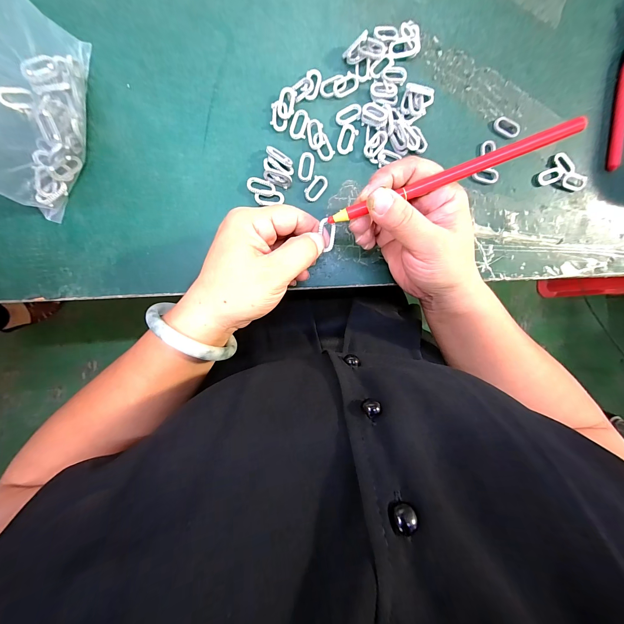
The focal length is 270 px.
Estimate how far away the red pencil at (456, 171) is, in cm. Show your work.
Edge pixels: (328, 223), (587, 122)
True span parallel to the image plane ≈ 18.3 cm
Span in pixels = √((587 - 328)² + (223 - 122)²) = 278 px
Depth = focal length × true span / span in pixels = 270 × 18.3 / 278 = 17.8 cm
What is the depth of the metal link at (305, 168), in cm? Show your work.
Edge pixels: (308, 152), (303, 182)
True span parallel to the image plane ≈ 2.7 cm
Span in pixels = √((308 - 303)² + (182 - 152)²) = 30 px
Depth = focal length × true span / span in pixels = 270 × 2.7 / 30 = 24.3 cm
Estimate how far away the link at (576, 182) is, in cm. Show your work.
Edge pixels: (561, 181), (587, 181)
True span parallel to the image plane ≈ 2.5 cm
Span in pixels = 587 - 561 = 26 px
Depth = focal length × true span / span in pixels = 270 × 2.5 / 26 = 26.0 cm
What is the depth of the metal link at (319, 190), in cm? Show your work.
Edge pixels: (324, 176), (307, 201)
True span parallel to the image plane ≈ 2.7 cm
Span in pixels = √((324 - 307)² + (201 - 176)²) = 30 px
Depth = focal length × true span / span in pixels = 270 × 2.7 / 30 = 24.3 cm
